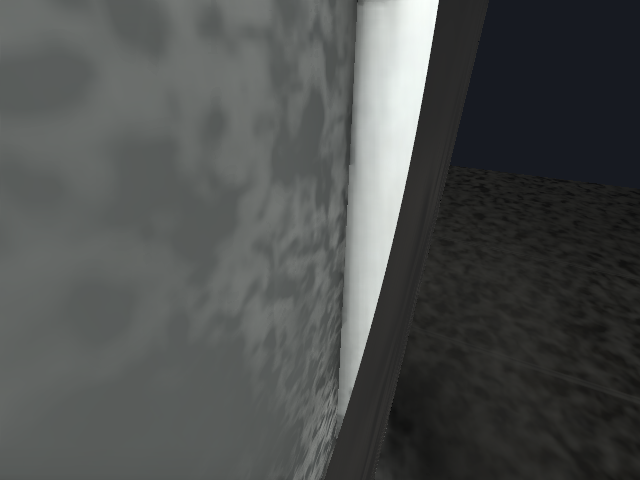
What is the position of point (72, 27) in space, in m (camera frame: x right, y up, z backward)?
(-0.068, 0.058, -0.080)

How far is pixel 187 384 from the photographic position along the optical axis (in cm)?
15.7

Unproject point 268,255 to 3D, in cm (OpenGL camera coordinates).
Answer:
(-3.6, -1.1, -20.5)

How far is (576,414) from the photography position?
0.719m

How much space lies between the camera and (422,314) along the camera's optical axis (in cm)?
99.2

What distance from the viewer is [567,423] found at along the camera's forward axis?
702 mm

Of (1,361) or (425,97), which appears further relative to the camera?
(1,361)

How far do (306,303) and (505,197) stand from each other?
6.129 feet

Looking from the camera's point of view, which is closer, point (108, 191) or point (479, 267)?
point (108, 191)

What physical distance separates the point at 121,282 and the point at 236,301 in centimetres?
7.9

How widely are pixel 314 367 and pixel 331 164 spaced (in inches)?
10.08

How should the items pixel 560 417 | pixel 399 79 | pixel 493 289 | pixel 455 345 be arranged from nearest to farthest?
pixel 399 79 → pixel 560 417 → pixel 455 345 → pixel 493 289

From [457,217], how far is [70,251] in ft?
5.491

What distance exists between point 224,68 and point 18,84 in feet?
0.253

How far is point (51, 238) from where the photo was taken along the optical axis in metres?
0.086

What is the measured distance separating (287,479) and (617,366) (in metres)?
0.987

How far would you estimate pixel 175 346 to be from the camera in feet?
0.468

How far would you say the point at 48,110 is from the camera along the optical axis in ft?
0.260

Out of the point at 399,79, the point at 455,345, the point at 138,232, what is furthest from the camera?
the point at 455,345

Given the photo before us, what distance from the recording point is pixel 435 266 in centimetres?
120.8

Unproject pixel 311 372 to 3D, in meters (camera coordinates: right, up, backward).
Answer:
(-0.011, -0.167, -0.369)

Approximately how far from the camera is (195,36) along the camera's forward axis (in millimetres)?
115

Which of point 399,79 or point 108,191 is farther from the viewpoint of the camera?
point 399,79
